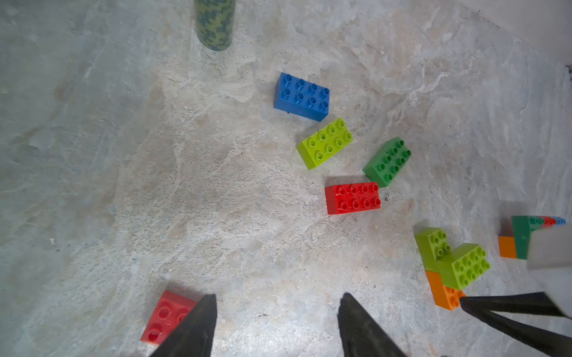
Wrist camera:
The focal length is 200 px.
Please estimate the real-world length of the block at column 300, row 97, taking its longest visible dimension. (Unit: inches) It's about 2.6 in long.
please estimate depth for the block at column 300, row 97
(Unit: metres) Around 0.226 m.
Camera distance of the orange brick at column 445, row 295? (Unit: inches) The camera is 10.0 in from the orange brick at column 445, row 295.
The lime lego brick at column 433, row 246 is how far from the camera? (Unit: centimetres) 25.9 cm or so.
